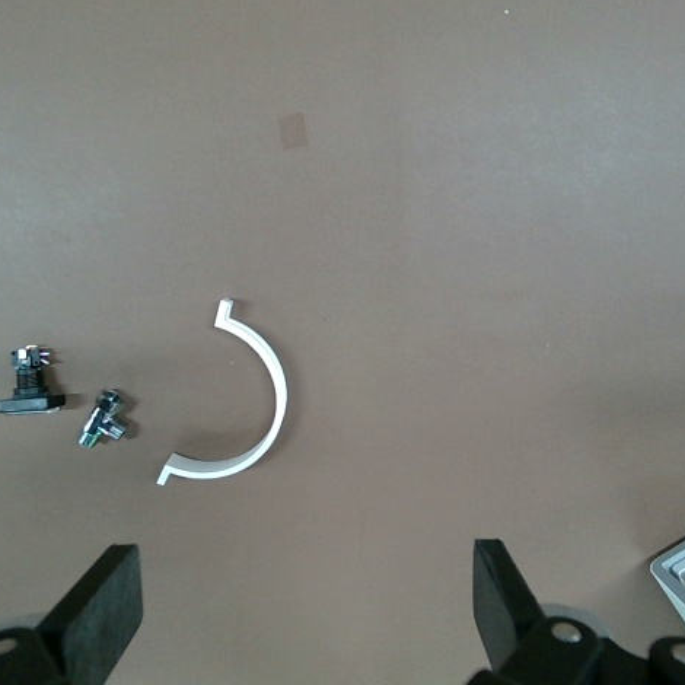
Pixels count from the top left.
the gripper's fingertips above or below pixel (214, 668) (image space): Above.
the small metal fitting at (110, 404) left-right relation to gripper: Left.
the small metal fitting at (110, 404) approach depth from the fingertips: 38.6 centimetres.
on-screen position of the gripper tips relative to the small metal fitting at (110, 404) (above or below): Below.
